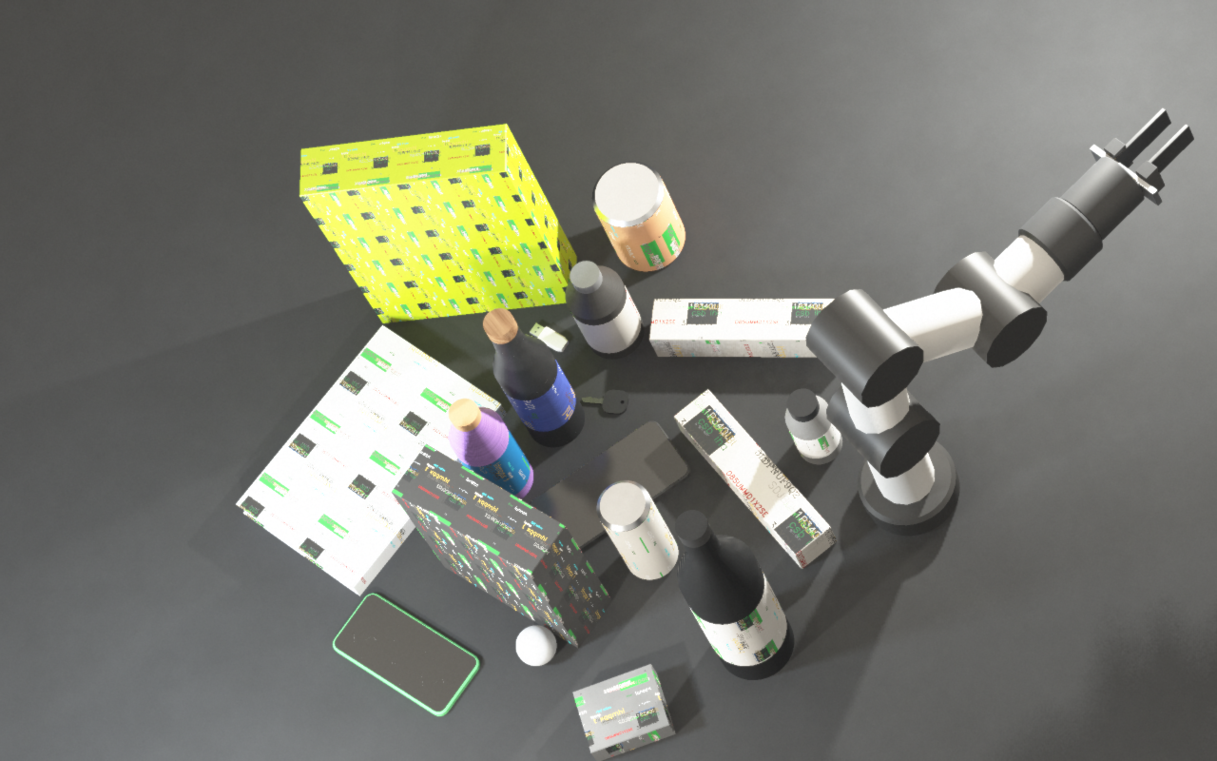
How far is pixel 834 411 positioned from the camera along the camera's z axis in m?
3.489

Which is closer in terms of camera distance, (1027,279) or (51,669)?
(1027,279)

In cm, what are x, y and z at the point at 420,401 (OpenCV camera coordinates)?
(-19.1, 2.2, 378.6)

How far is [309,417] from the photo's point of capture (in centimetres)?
380.8

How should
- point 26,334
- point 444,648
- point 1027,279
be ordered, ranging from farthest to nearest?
point 26,334, point 444,648, point 1027,279

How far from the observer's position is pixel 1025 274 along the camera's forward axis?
11.187ft

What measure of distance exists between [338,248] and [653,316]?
0.324 metres

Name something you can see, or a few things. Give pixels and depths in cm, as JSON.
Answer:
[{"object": "phone", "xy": [406, 654], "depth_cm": 368.8}, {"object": "USB stick", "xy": [550, 338], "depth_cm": 380.1}]

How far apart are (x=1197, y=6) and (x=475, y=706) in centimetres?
102.3

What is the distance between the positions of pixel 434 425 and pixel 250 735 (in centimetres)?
36.3

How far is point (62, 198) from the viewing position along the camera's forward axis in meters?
4.020

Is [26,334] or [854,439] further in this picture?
[26,334]

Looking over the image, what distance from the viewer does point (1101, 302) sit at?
368.4 cm

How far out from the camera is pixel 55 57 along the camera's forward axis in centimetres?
410.0

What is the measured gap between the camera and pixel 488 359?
3.816 m

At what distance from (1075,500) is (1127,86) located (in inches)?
18.00

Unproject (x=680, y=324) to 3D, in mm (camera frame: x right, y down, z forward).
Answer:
(72, -56, 3735)

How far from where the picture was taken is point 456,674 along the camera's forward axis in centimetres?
366.7
